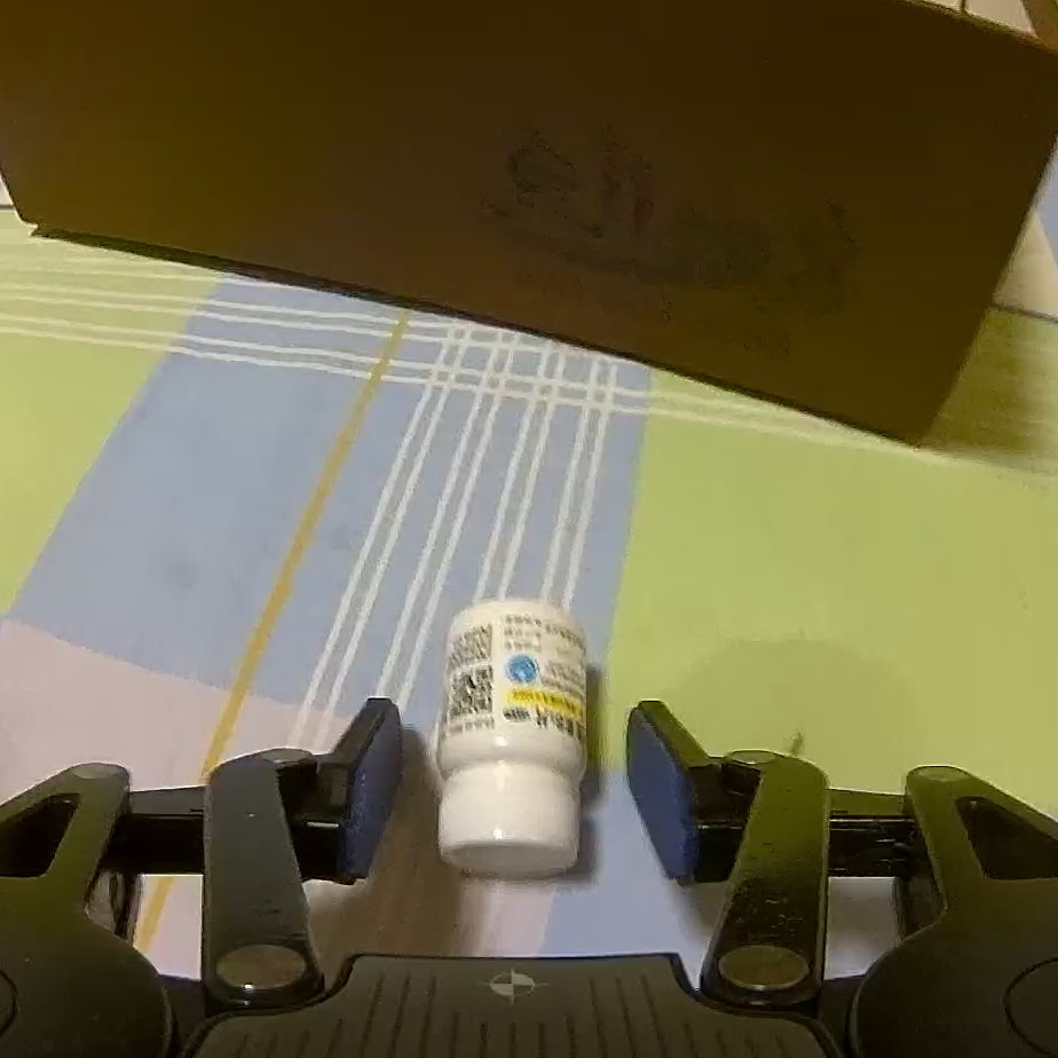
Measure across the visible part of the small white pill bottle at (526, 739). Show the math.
Physical size ≈ 2.4 cm
Edge pixels: (436, 739), (587, 739)
Apparent size = 587 − 436 = 151 px
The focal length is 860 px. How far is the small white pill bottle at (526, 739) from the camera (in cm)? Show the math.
Distance from the camera = focal length × physical size / apparent size = 860 × 2.4 / 151 = 13.7 cm
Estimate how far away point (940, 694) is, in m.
0.170
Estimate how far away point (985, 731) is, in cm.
16.4
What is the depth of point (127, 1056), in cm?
4.4
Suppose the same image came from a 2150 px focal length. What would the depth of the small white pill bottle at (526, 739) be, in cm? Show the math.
Distance from the camera = focal length × physical size / apparent size = 2150 × 2.4 / 151 = 34.2 cm
